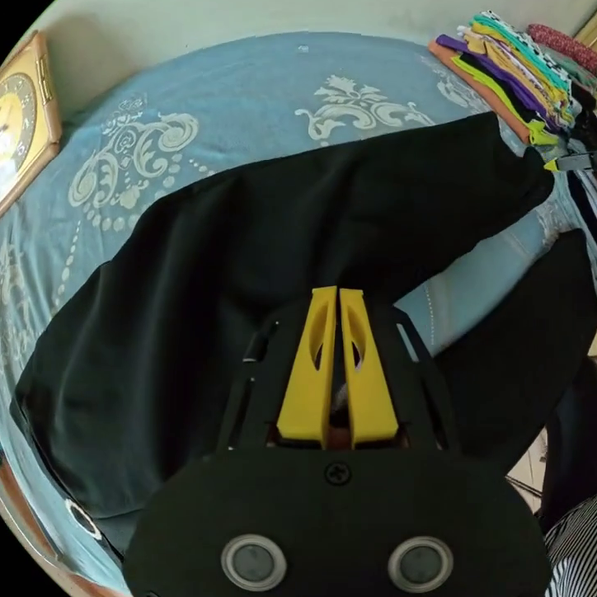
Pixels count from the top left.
How far does the point at [421, 195] lie from the point of view of this shot? Answer: 28.2 centimeters
How far does the point at [183, 298] lie from the point of view of this shot? Answer: 23.9 centimeters
How far does the point at [270, 153] lie from the point of view of this shot? Answer: 30.6 centimeters
